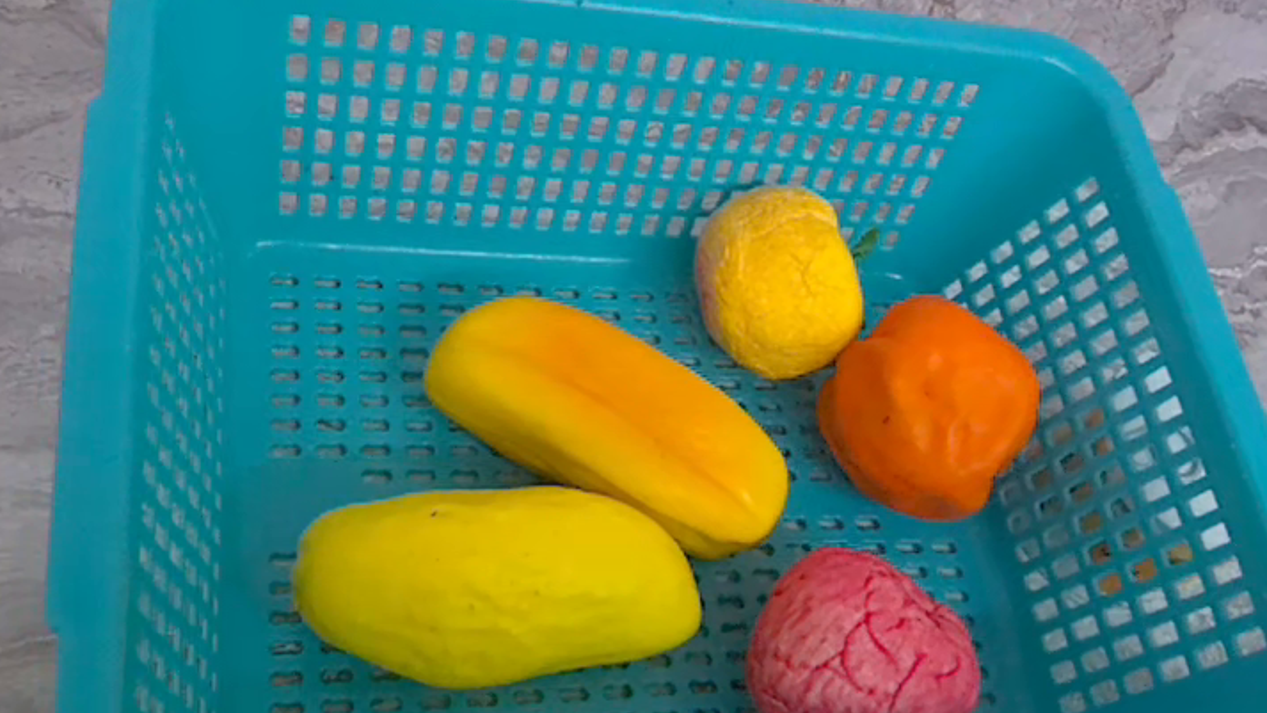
Q: From the camera's angle, does the pink-red bumpy fruit seen at (x=864, y=664) head right if it's pushed away from the long yellow-orange fruit seen at (x=603, y=418)? Answer in JSON.
A: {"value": "yes"}
Q: If someone looked at this image through the back of the sheet, on which side of the pink-red bumpy fruit seen at (x=864, y=664) would they see the long yellow-orange fruit seen at (x=603, y=418), left or right? Answer in JSON.
A: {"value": "right"}
Q: If a horizontal line sweeps down the photo from its top edge, which would it touch first, the pink-red bumpy fruit seen at (x=864, y=664) or the orange fruit seen at (x=926, y=406)? Answer in JSON.
A: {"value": "the orange fruit"}
